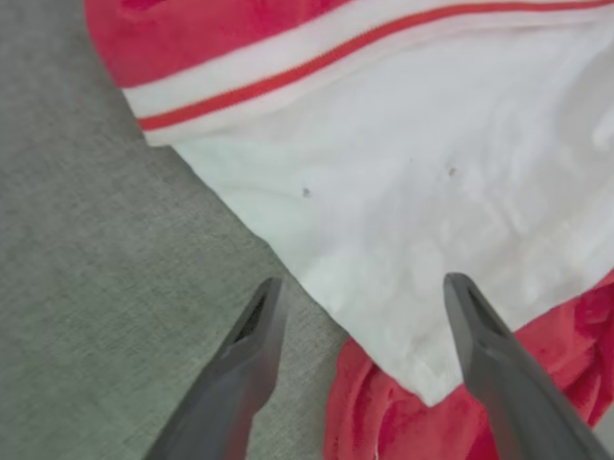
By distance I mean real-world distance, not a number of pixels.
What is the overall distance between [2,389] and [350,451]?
4.38 inches

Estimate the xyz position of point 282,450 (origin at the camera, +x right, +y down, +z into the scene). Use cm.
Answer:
(-0.8, 8.0, 14.5)

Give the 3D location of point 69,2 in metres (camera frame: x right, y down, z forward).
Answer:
(-0.073, -0.070, 0.129)

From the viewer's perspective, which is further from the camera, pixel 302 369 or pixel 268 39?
pixel 302 369

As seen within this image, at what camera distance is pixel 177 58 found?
0.373ft

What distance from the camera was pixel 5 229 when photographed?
0.126 meters

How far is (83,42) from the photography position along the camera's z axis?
5.10 inches

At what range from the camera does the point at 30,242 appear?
127mm

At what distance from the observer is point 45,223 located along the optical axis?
128 millimetres

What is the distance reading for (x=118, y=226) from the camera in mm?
131

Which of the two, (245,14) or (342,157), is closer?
(245,14)

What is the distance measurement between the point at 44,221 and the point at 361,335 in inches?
4.19

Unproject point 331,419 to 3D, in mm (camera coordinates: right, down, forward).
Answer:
(9, 71, 147)

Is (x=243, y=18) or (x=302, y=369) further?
(x=302, y=369)

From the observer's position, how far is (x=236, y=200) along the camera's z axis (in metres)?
0.136

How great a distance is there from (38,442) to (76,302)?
0.044 metres

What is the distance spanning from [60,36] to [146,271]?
0.250 feet

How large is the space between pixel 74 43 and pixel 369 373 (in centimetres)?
14.6

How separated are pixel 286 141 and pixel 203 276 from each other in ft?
0.170

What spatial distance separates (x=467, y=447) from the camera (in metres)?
0.148

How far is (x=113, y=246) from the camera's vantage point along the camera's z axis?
131 millimetres
